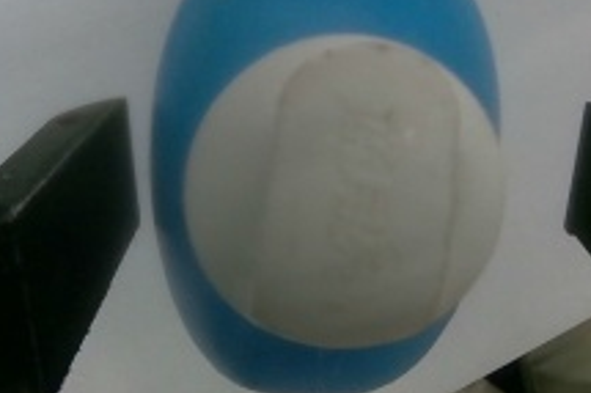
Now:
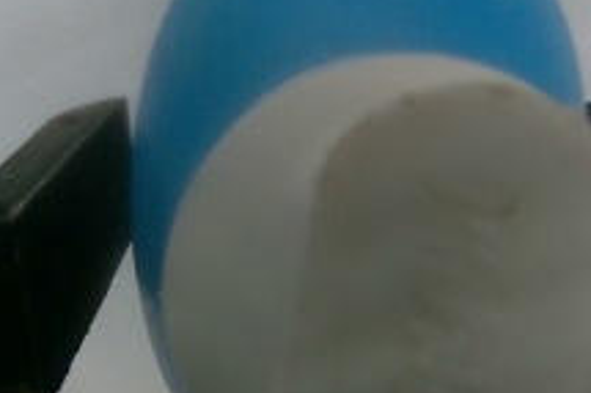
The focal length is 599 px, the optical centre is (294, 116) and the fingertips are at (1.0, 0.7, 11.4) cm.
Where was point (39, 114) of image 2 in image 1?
[44, 116]
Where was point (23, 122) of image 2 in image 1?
[30, 125]
